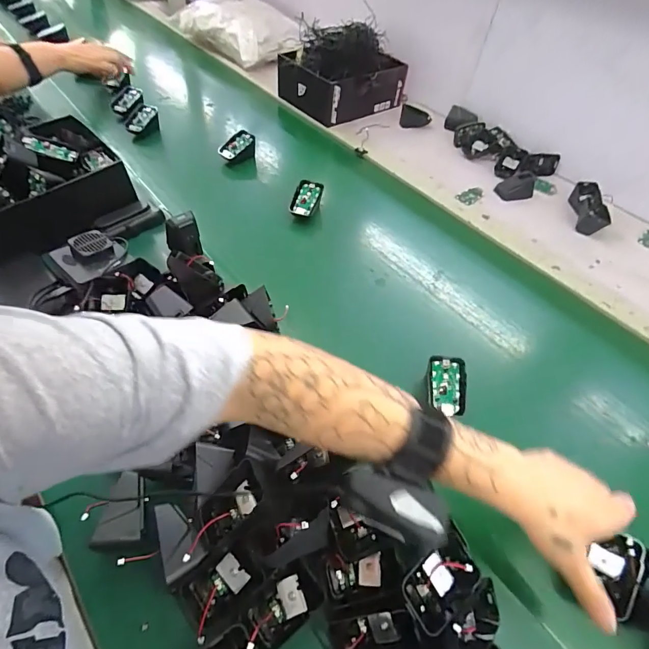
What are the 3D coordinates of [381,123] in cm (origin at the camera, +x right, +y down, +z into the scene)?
(13.5, -47.2, 92.4)

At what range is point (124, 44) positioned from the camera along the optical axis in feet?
4.286

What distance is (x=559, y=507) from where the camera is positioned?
28.6 centimetres

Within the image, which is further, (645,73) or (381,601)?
(645,73)

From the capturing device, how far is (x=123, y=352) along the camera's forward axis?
21.4 centimetres

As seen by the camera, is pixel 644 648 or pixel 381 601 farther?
pixel 644 648

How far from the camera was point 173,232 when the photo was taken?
55.3 centimetres

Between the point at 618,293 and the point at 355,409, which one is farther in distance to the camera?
the point at 618,293

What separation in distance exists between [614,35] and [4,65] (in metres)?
1.099

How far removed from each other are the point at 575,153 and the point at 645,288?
33.0 cm

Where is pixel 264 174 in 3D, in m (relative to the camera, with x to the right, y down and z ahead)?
(-0.120, -0.296, 0.780)

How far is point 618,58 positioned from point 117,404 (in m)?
0.941

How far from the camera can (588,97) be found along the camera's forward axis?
0.744 m

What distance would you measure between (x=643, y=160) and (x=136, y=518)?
0.983 metres

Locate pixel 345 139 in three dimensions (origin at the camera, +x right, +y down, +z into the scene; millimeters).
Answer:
(46, -400, 852)

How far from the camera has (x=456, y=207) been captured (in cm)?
73.0

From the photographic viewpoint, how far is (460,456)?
27.7 centimetres

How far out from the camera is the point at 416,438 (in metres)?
0.272

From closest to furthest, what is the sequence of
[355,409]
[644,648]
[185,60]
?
1. [355,409]
2. [644,648]
3. [185,60]

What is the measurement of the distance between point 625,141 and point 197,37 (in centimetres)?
108.9

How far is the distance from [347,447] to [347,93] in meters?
0.853

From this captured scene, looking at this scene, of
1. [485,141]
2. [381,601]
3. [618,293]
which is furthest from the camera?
[485,141]

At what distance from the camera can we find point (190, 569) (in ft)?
1.078
